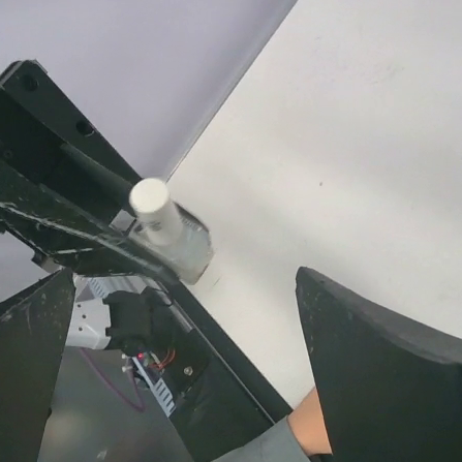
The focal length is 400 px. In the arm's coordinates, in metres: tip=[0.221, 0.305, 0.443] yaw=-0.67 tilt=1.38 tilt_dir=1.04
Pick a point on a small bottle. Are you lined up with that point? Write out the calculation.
Small bottle: at (167, 231)
Where the gripper would land if lowered straight down: (416, 375)
Gap right in the image ~ -0.013 m
Gap up in the image ~ 0.024 m
Image right, in the arm's axes = (cos(yaw), sin(yaw)) = (cos(-0.67), sin(-0.67)) = (0.784, -0.621)
Image up, in the arm's axes = (-sin(yaw), cos(yaw)) = (0.621, 0.784)
Move = gap right * image right + gap up * image up = -0.013 * (0.784, -0.621) + 0.024 * (0.621, 0.784) = (0.005, 0.027) m
New position = tip + move = (0.221, 0.305) + (0.005, 0.027) = (0.226, 0.332) m
Length of the move = sqrt(0.005**2 + 0.027**2) = 0.027 m
Lined up (within 0.02 m)? 0.027 >= 0.02, so no
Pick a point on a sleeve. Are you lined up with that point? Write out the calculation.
Sleeve: at (275, 451)
Where the gripper would land if lowered straight down: (416, 375)
Gap right in the image ~ -0.164 m
Gap up in the image ~ -0.079 m
Image right, in the arm's axes = (cos(yaw), sin(yaw)) = (cos(-0.67), sin(-0.67)) = (0.784, -0.621)
Image up, in the arm's axes = (-sin(yaw), cos(yaw)) = (0.621, 0.784)
Move = gap right * image right + gap up * image up = -0.164 * (0.784, -0.621) + (-0.079) * (0.621, 0.784) = (-0.178, 0.040) m
New position = tip + move = (0.221, 0.305) + (-0.178, 0.040) = (0.043, 0.345) m
Length of the move = sqrt((-0.178)**2 + 0.040**2) = 0.182 m
Lined up (within 0.02 m)? 0.182 >= 0.02, so no
